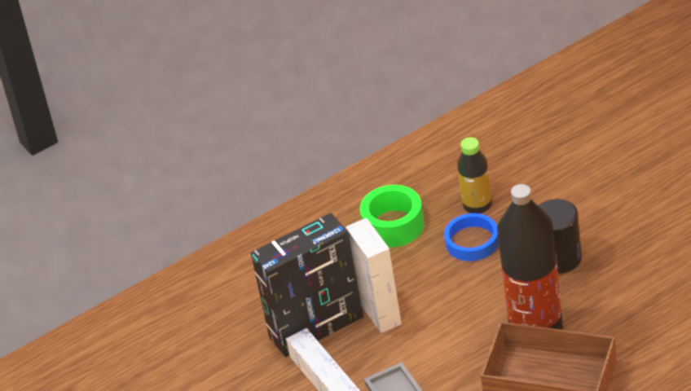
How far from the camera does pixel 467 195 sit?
4.27 metres

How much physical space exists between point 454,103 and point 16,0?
1000 mm

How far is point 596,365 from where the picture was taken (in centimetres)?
399.6

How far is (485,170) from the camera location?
423.7cm

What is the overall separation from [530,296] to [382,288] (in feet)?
0.82

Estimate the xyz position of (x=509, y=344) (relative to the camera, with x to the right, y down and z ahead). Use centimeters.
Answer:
(26.7, 24.2, 404.9)

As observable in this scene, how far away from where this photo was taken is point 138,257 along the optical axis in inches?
210.82

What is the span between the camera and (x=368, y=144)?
217.47 inches

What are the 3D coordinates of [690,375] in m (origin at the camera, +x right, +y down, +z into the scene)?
(0.548, 0.287, 3.958)

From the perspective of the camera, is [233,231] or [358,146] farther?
[358,146]

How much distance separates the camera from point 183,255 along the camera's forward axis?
5.34m

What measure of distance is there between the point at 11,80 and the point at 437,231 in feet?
5.05

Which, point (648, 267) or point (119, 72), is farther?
point (119, 72)

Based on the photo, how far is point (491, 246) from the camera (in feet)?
13.80

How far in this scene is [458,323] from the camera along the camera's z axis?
4107 mm

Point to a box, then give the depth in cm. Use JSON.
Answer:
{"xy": [308, 282], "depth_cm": 402.8}

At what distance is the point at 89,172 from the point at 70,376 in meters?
1.49

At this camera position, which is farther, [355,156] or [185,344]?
[355,156]
